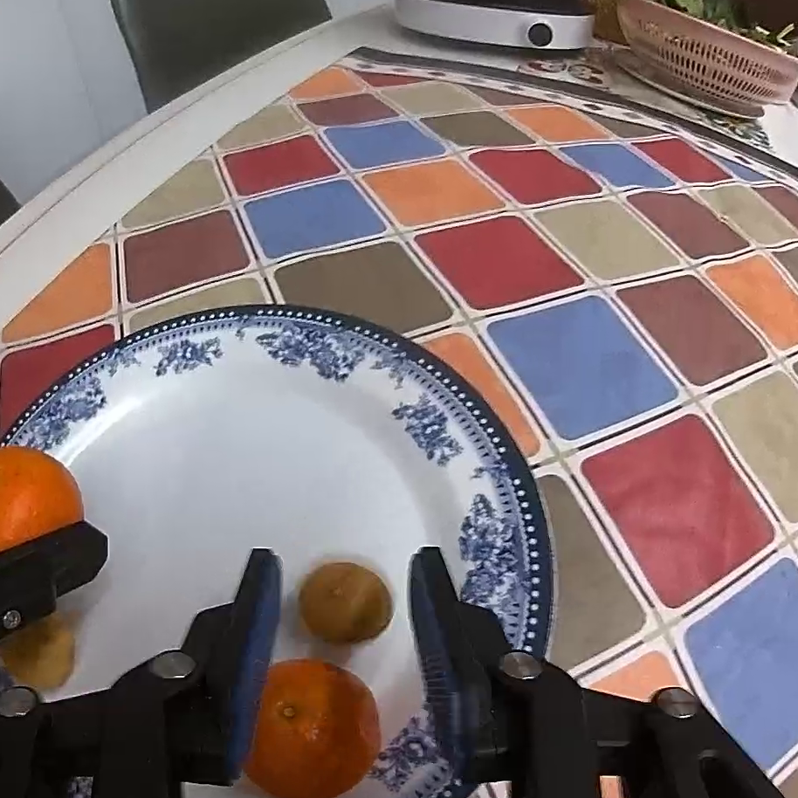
Query: Using the usual image convention with the origin at the top-left corner, which has a greater row index: the orange at column 315, row 743 or the brown kiwi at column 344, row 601?
Result: The orange.
Query: A graduated filter darkens the photo progressively toward its bottom edge. Which of the orange at column 315, row 743 or the brown kiwi gets darkened more?
Result: The orange.
